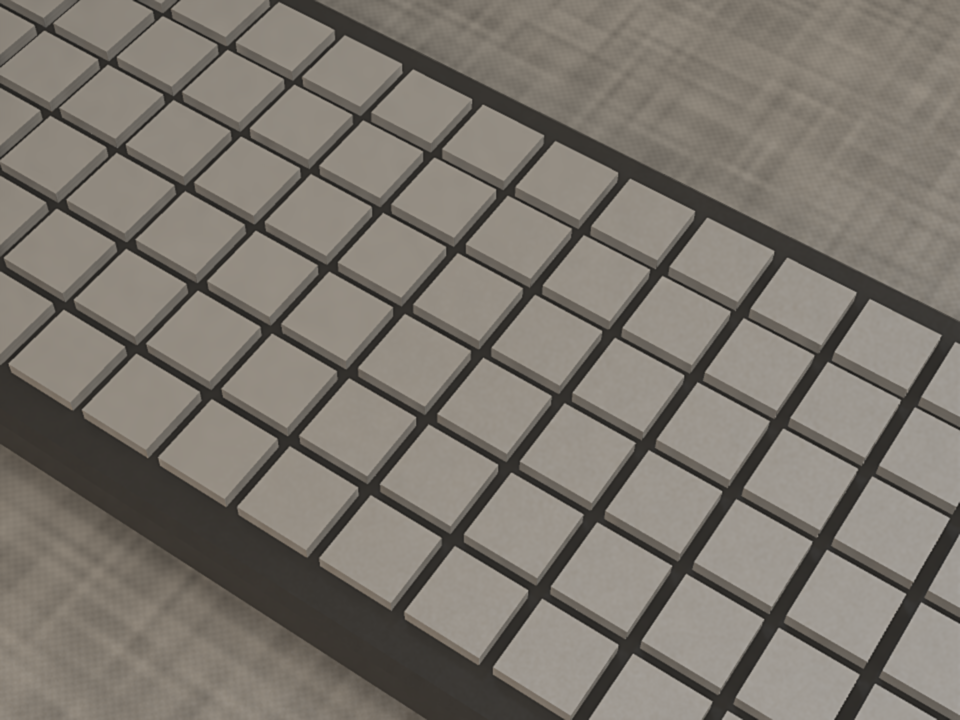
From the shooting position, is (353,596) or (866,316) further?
(866,316)

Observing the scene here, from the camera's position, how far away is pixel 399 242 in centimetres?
34.2

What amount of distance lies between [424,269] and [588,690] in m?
0.097

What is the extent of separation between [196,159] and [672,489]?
12.6 cm

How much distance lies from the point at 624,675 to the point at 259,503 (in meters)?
0.074

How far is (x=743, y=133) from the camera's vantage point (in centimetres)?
38.4

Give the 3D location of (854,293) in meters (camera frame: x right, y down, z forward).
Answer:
(0.077, -0.014, 0.337)

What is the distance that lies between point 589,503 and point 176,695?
0.276ft

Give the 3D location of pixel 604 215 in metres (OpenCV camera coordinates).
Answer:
(0.026, -0.031, 0.347)

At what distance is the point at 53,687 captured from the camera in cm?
30.2

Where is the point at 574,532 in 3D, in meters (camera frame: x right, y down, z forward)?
(0.018, 0.032, 0.307)

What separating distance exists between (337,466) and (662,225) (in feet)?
0.288

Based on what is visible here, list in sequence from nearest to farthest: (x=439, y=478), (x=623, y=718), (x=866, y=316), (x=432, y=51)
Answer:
(x=623, y=718), (x=439, y=478), (x=866, y=316), (x=432, y=51)

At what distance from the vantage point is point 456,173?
0.353 metres

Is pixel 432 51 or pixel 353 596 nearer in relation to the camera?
pixel 353 596

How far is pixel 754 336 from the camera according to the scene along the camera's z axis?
330mm

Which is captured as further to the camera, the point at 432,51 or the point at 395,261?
the point at 432,51

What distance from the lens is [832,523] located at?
1.015ft

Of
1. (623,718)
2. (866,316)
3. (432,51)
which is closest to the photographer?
(623,718)

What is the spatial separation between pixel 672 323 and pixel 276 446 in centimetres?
8.3

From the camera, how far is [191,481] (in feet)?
1.016

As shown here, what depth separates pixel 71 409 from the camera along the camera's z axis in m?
0.320

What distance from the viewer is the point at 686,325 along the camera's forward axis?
33.1cm
